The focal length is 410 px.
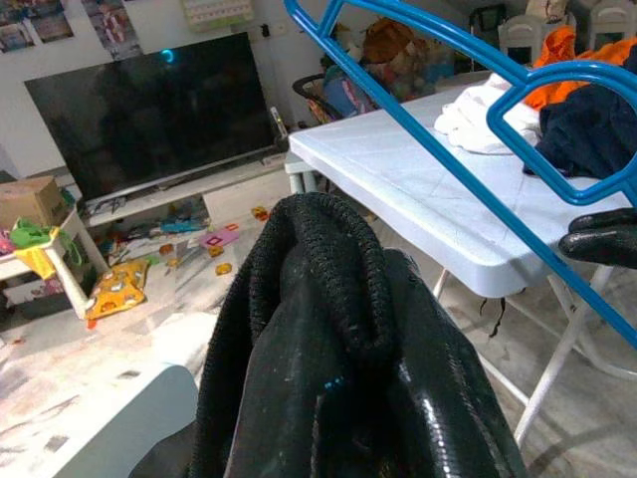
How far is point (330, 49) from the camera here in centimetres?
31.3

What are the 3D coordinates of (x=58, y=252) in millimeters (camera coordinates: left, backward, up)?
(1054, -1585, -45)

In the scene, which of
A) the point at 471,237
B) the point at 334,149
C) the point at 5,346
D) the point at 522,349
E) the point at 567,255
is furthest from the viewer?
the point at 5,346

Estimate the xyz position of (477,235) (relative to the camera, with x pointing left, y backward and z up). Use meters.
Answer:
(-0.170, -0.446, 0.006)

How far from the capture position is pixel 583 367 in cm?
108.6

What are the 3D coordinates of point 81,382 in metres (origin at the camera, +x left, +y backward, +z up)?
(0.825, -1.360, -0.483)

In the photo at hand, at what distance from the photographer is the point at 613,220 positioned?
0.844 ft

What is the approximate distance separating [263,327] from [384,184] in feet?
1.86

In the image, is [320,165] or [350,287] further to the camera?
[320,165]

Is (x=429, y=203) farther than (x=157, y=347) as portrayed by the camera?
No

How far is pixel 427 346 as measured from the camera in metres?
0.06

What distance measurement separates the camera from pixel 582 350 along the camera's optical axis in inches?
37.21

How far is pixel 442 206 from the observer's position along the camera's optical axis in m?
0.52

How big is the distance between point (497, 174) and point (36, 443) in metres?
1.42

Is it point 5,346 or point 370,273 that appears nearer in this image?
point 370,273

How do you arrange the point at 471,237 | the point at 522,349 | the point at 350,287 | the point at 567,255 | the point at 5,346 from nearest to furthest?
the point at 350,287 < the point at 567,255 < the point at 471,237 < the point at 522,349 < the point at 5,346

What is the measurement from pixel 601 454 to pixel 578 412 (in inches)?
4.16

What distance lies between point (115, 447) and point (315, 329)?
48.2 centimetres

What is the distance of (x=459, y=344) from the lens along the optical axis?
0.07m

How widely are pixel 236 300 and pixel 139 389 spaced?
44.7cm

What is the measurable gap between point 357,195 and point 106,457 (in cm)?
52.7

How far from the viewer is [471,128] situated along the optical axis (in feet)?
2.19

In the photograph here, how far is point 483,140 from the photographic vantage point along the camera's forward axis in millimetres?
656
